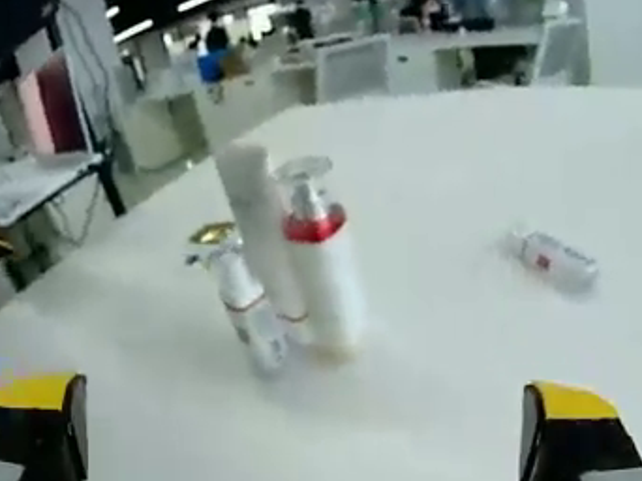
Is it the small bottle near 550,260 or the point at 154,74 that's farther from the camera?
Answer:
the point at 154,74
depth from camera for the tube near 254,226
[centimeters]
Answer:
about 29.5 cm
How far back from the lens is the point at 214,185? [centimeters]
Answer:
about 77.9 cm
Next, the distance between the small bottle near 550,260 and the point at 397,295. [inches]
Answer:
about 6.1 in
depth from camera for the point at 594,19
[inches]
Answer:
about 74.3 in
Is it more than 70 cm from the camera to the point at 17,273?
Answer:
yes
